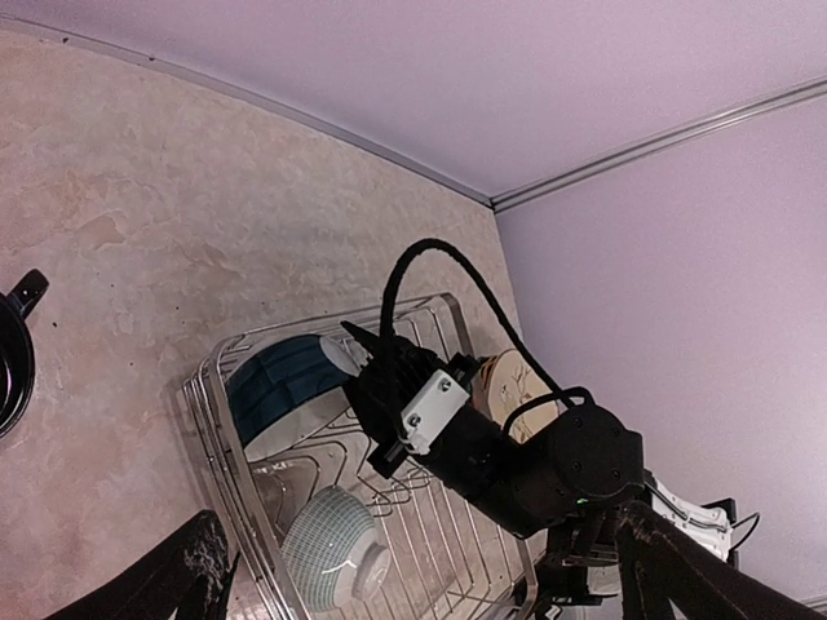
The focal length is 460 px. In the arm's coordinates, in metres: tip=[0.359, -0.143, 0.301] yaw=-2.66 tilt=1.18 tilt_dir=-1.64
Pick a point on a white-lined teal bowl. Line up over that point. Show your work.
White-lined teal bowl: at (337, 561)
Going straight down, the gripper lands at: (101, 498)
Offset right in the image ~ 0.140 m
Offset up in the image ~ -0.027 m
Image right, in the arm's axes = (cos(yaw), sin(yaw)) = (cos(-2.66), sin(-2.66)) = (-0.886, -0.463)
Image up, in the arm's axes = (-sin(yaw), cos(yaw)) = (0.463, -0.886)
Move = offset right * image right + offset up * image up = 0.140 * (-0.886, -0.463) + (-0.027) * (0.463, -0.886) = (-0.137, -0.041) m
Goal = tip + move = (0.359, -0.143) + (-0.137, -0.041) = (0.222, -0.184) m
Distance to move = sqrt((-0.137)**2 + (-0.041)**2) = 0.143 m
Lined up already (within 0.02 m)? 0.143 >= 0.02, so no
